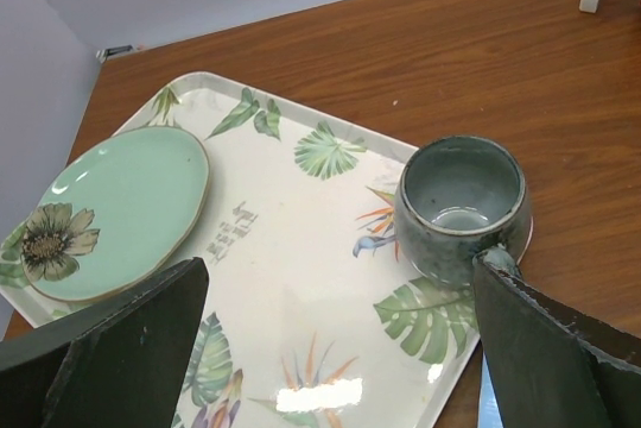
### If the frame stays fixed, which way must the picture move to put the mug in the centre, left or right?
left

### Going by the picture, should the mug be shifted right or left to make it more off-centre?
right

